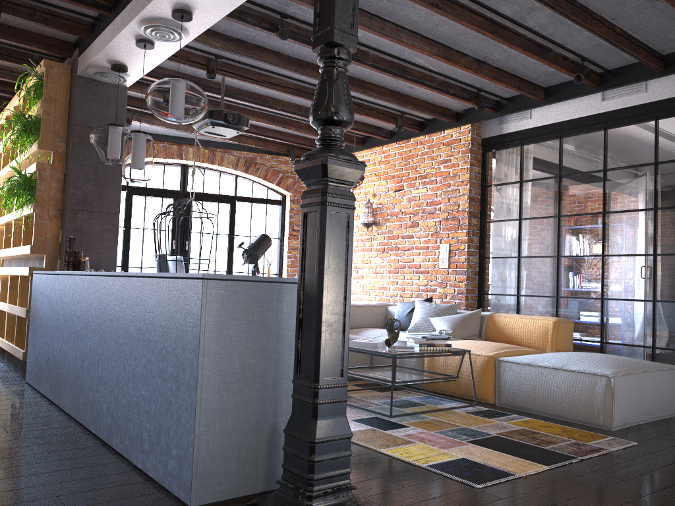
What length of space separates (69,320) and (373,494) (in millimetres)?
2193

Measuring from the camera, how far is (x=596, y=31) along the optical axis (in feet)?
12.9

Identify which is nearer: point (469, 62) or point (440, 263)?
point (469, 62)

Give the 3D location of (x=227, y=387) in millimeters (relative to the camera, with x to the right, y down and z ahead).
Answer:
(-407, 480, 2154)

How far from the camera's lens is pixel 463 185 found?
6096mm

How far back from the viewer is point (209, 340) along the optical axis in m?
2.11

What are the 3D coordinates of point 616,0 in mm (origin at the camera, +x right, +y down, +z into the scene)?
(1792, -1647, 3753)

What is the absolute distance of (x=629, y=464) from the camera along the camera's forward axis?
288 centimetres

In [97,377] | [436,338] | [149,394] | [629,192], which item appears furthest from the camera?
[629,192]

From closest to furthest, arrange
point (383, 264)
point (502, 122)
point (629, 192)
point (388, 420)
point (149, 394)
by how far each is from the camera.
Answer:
point (149, 394), point (388, 420), point (629, 192), point (502, 122), point (383, 264)

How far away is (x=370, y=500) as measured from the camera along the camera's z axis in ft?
7.36

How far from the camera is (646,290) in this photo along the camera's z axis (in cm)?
477

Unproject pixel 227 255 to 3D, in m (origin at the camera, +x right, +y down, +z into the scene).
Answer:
(-1.54, -0.02, 8.22)

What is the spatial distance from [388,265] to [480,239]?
1237 millimetres

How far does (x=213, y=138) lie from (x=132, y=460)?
5318 millimetres

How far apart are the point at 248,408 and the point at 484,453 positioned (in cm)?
137

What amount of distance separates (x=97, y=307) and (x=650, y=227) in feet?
13.8

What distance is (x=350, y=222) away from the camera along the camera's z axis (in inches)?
82.8

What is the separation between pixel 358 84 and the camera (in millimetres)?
5325

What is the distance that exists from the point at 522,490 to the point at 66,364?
2.63 m

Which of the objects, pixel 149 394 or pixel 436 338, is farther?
pixel 436 338

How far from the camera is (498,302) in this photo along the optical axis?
233 inches
